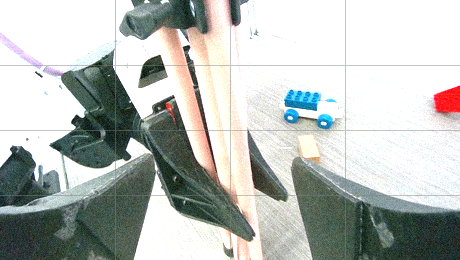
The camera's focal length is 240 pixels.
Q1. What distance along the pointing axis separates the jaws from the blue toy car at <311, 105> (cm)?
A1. approximately 23.9 centimeters

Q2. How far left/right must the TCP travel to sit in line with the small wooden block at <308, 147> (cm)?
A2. 14.0 centimeters to the right

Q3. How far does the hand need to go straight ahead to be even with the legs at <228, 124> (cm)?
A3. approximately 1.3 centimeters

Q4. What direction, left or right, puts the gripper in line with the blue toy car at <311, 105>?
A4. right

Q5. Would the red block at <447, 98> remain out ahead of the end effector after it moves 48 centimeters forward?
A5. nope

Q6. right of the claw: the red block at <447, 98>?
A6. yep

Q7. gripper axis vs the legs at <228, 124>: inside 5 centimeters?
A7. yep

